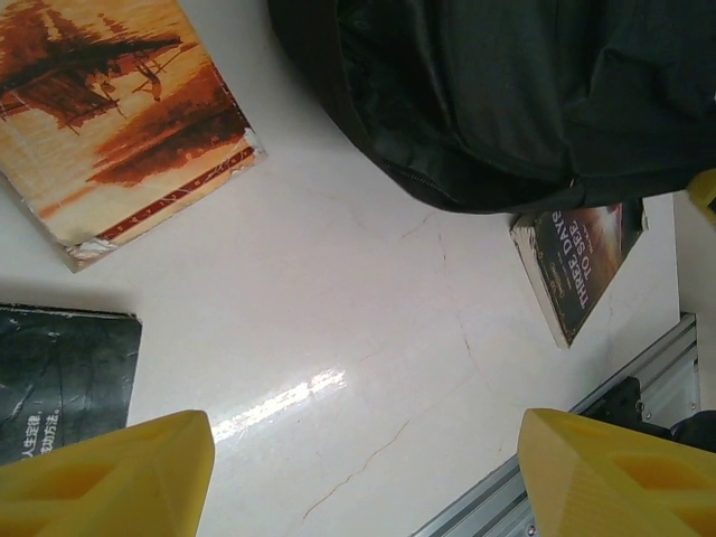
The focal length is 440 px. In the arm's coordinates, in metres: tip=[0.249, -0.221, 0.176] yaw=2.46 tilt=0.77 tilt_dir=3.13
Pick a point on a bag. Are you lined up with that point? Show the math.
Bag: at (493, 105)
Where the gripper would land if lowered vertically: (178, 339)
Gap right in the image ≈ 0.146 m
Gap up in the image ≈ 0.122 m
Image right, in the arm's axes = (cos(yaw), sin(yaw)) = (cos(2.46), sin(2.46)) = (-0.777, 0.630)
Image up, in the arm's axes = (-sin(yaw), cos(yaw)) = (-0.630, -0.777)
Move = gap right · image right + gap up · image up = 0.146 · (-0.777, 0.630) + 0.122 · (-0.630, -0.777) = (-0.190, -0.003) m
New position = tip + move = (0.249, -0.221) + (-0.190, -0.003) = (0.059, -0.224) m
Length of the move = √((-0.190)² + (-0.003)²) = 0.190 m
Lined up (within 0.02 m)? 0.190 ≥ 0.02, so no
